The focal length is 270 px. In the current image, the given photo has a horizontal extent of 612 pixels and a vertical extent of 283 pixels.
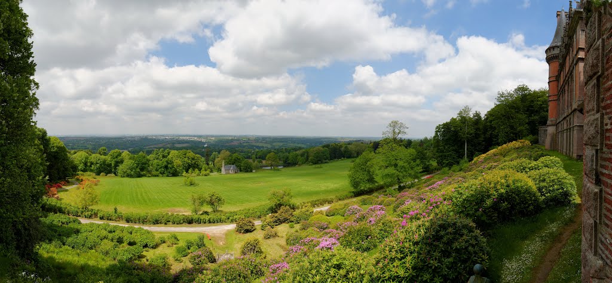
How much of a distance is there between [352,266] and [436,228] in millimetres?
2741

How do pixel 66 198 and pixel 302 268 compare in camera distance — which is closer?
pixel 302 268

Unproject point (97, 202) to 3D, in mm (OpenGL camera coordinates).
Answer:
(-30419, -8947, -40094)

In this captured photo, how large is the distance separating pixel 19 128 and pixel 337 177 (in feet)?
233

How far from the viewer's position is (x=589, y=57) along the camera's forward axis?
441cm

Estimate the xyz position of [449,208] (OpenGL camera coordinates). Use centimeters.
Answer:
(600, -281, -1145)

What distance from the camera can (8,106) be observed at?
10102 millimetres

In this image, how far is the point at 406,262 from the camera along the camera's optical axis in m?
7.79

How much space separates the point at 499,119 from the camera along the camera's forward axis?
5069 centimetres

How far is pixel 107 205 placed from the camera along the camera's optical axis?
153 feet

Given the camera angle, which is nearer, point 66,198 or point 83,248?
point 83,248

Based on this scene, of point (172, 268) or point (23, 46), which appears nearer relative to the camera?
point (23, 46)

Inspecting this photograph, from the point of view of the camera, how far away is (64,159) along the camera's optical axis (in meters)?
53.8

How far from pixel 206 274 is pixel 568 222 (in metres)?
14.9

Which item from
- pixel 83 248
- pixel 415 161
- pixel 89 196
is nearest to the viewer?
pixel 83 248

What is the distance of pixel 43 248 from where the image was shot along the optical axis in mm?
14703

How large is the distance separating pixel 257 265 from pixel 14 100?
12090 millimetres

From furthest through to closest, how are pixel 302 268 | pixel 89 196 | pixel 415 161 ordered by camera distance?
1. pixel 415 161
2. pixel 89 196
3. pixel 302 268

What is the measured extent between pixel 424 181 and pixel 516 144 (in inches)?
513

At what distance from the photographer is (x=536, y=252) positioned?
28.7 ft

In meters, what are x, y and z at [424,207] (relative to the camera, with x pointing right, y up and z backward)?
(5.68, -3.16, -13.15)

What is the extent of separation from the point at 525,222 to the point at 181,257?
23762 millimetres

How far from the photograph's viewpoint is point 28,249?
11500mm
